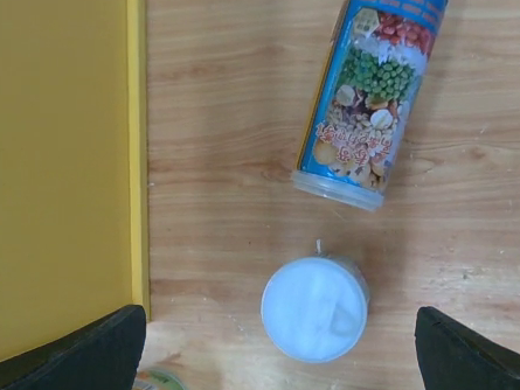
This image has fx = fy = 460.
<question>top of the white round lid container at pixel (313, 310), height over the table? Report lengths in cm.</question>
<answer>7.0</answer>
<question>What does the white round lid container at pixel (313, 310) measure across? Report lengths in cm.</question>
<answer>6.8</answer>
